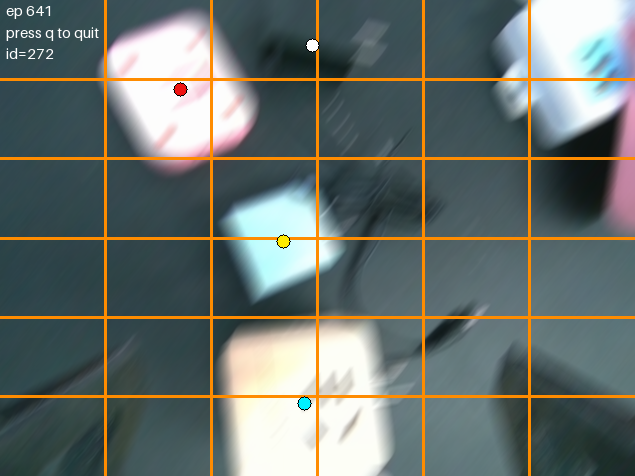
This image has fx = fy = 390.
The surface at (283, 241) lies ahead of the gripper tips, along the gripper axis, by 0.089m.
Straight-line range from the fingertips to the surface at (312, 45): 0.168m.
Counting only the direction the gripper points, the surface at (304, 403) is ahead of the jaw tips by 0.032m.
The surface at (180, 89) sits 0.191m from the camera.
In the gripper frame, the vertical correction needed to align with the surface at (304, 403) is 0.045m down.
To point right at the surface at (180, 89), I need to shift 0.071m left and 0.056m up.
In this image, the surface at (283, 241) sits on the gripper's left.
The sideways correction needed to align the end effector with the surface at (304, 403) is 0.006m left.
